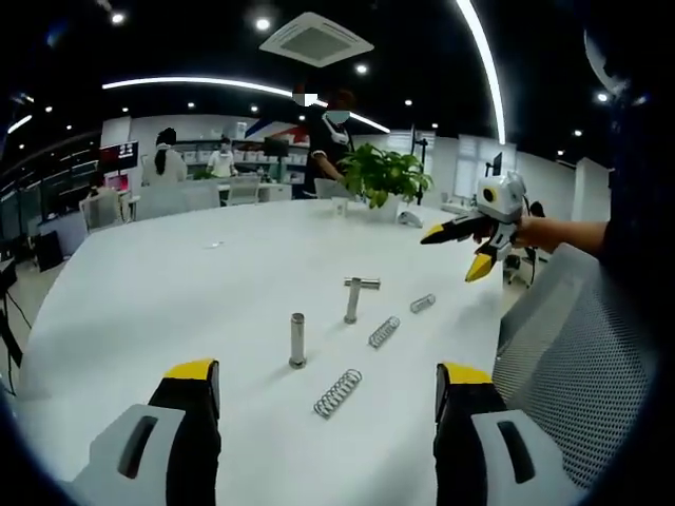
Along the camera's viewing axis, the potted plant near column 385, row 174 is 77 cm out.
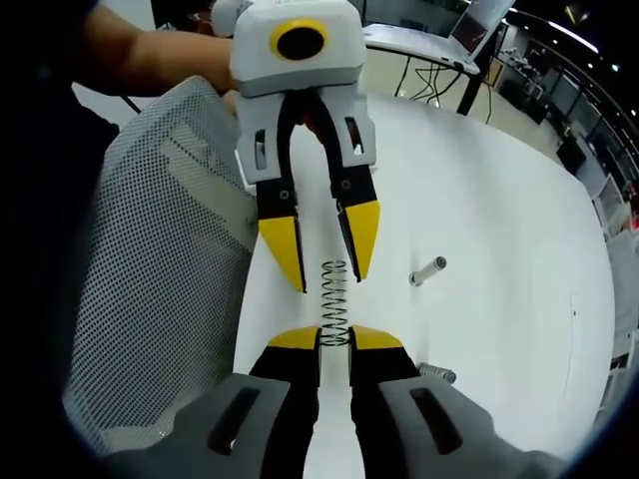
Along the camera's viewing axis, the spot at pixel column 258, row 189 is 11 cm out.
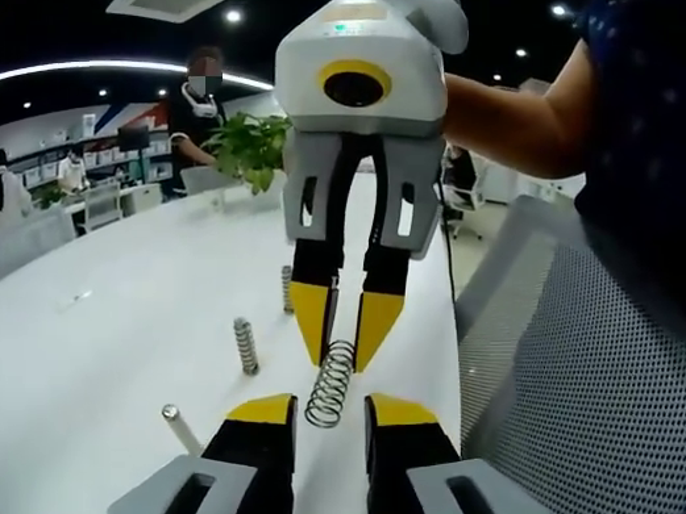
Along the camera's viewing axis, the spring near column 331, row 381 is 13 cm out.
